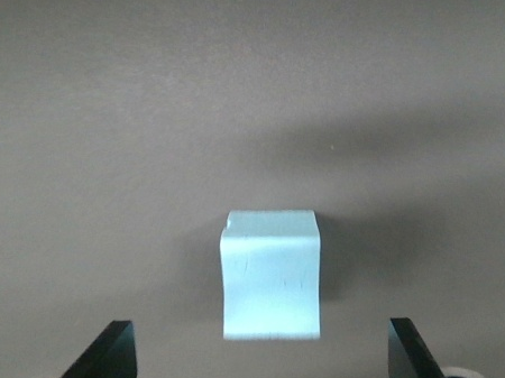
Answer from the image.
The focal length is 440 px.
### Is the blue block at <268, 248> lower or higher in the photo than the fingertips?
Higher.

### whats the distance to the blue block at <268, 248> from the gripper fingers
8.2 centimetres.

